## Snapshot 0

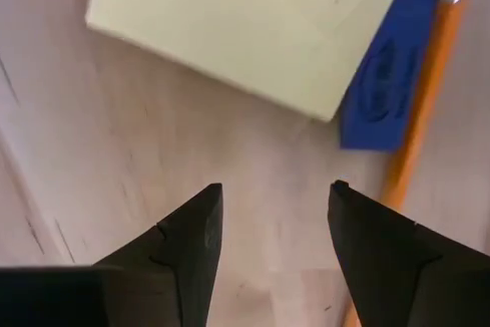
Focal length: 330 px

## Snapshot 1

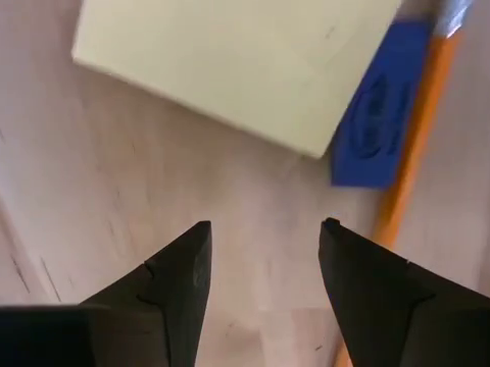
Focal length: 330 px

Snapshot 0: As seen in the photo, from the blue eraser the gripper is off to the left.
